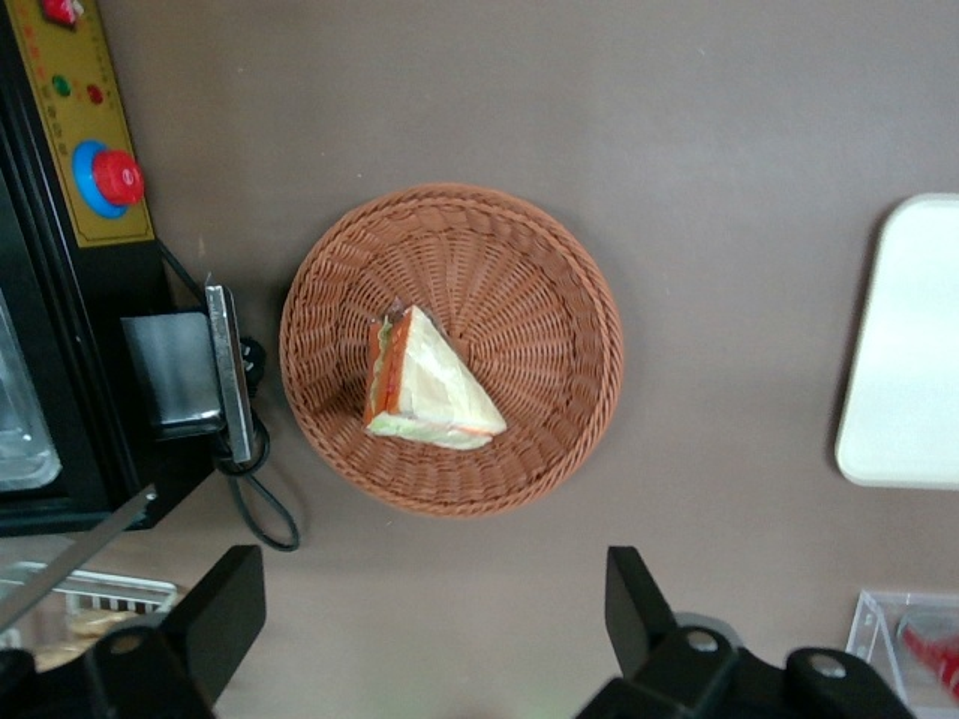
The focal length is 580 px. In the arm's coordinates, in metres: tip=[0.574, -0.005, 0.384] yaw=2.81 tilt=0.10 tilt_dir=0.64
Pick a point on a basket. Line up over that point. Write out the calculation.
Basket: pixel (451, 351)
Where the gripper would land: (490, 324)
Gap right in the picture ≈ -0.034 m
Gap up in the picture ≈ -0.019 m
Picture right, in the arm's axes = (cos(yaw), sin(yaw)) = (cos(2.81), sin(2.81)) = (-0.946, 0.326)
Picture up, in the arm's axes = (-sin(yaw), cos(yaw)) = (-0.326, -0.946)
Move = gap right × picture right + gap up × picture up = -0.034 × (-0.946, 0.326) + (-0.019) × (-0.326, -0.946) = (0.038, 0.007) m
Target = tip + move = (0.574, -0.005) + (0.038, 0.007) = (0.612, 0.002) m
Length of the move = √(0.038² + 0.007²) = 0.039 m
Lined up before the move (within 0.02 m)? 0.039 ≥ 0.02, so no
